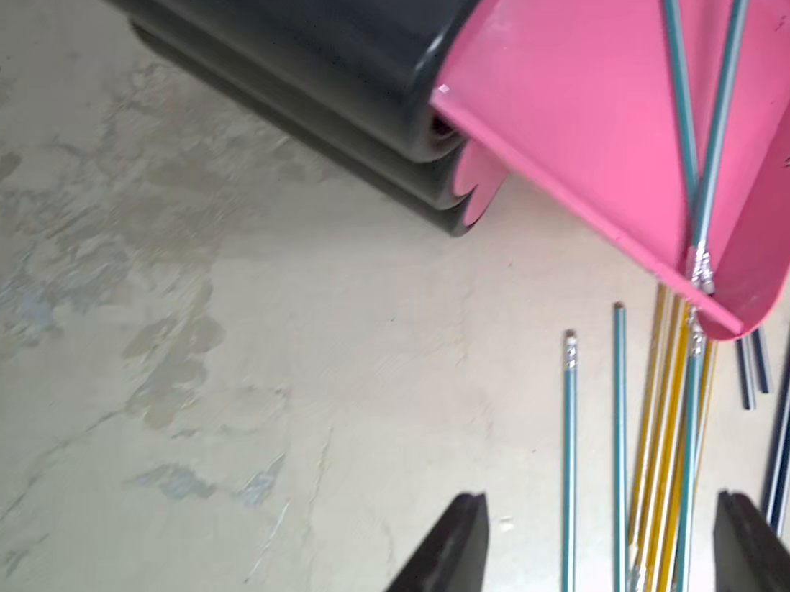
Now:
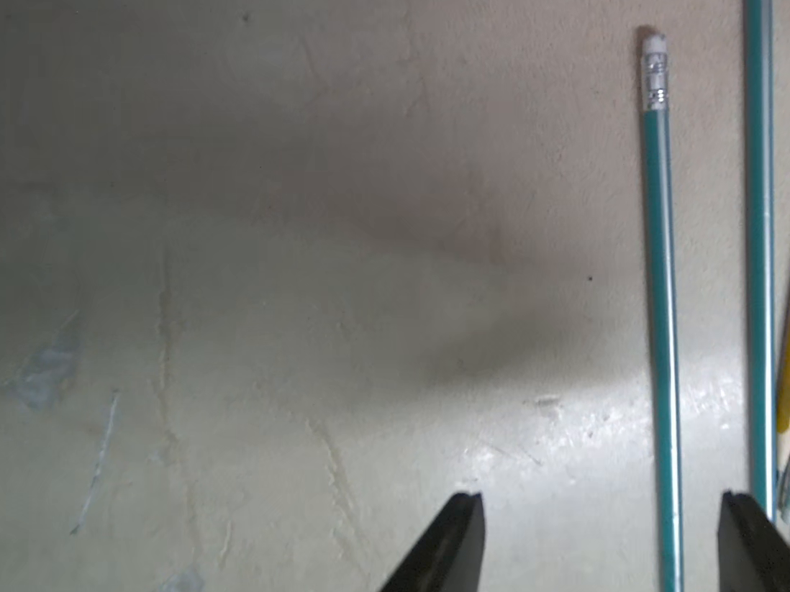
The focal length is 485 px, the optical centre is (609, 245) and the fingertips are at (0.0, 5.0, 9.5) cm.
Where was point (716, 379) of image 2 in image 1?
[596, 510]
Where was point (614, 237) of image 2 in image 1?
[547, 429]
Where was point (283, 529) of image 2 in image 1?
[355, 588]
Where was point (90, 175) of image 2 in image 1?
[307, 387]
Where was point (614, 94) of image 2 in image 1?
[552, 359]
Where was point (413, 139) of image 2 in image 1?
[457, 376]
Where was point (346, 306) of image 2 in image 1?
[411, 459]
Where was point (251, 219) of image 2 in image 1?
[375, 412]
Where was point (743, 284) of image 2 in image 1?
[611, 458]
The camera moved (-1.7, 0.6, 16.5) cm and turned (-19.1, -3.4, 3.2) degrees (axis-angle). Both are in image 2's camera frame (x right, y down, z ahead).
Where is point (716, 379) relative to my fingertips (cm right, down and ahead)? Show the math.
Same point in image 1: (596, 510)
Lens distortion: small
Without the rotation = (596, 510) rotated by (19.1, 3.4, -3.2) degrees = (634, 326)
Disparity in x = 634 - 716 = -82 px
Pixels from centre = 634 - 609 = 25 px
Depth = (focal length · move right - pixels from centre · move ahead) / disparity = (485 · (-1.7) - 25 · 16.5) / (-82) = (-824.5 - 412.5) / (-82) = -1237 / (-82) = 15.1 cm
Right of the camera ≈ 3.3 cm
Down from the camera ≈ 3.9 cm
From the fingertips = (right, down, depth) - fingertips = (3.3, 3.9, 15.1) - (0.0, 5.0, 9.5) = (3.3, -1.1, 5.6) cm
If I closed now, would that point be between the fingertips? no
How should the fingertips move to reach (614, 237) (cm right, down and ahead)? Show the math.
Same point in image 1: (547, 429)
Lens distortion: small
Without the rotation = (547, 429) rotated by (19.1, 3.4, -3.2) degrees = (585, 261)
Disparity in x = 585 - 614 = -29 px
Pixels from centre = 585 - 609 = -24 px
Depth = (focal length · move right - pixels from centre · move ahead) / disparity = (485 · (-1.7) - (-24) · 16.5) / (-29) = (-824.5 - (-396)) / (-29) = -428.5 / (-29) = 14.8 cm
Right of the camera = (x - centre x) · depth / focal length = (614 - 609) · 14.8 / 485 = 0.2 cm
Down from the camera = (y - centre y) · depth / focal length = (237 - 245) · 14.8 / 485 = -0.2 cm
From the fingertips = (right, down, depth) - fingertips = (0.2, -0.2, 14.8) - (0.0, 5.0, 9.5) = (0.2, -5.2, 5.3) cm
If I closed now, would that point be between the fingertips? no
